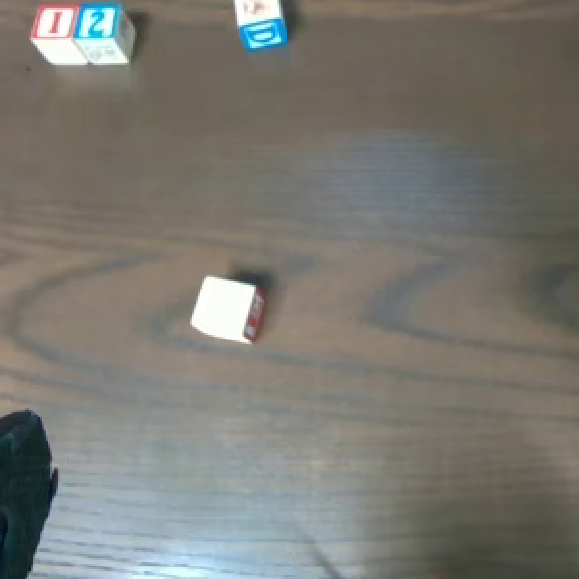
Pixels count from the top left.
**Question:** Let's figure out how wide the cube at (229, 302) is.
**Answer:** 36 mm

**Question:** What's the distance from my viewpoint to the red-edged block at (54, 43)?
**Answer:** 431 mm

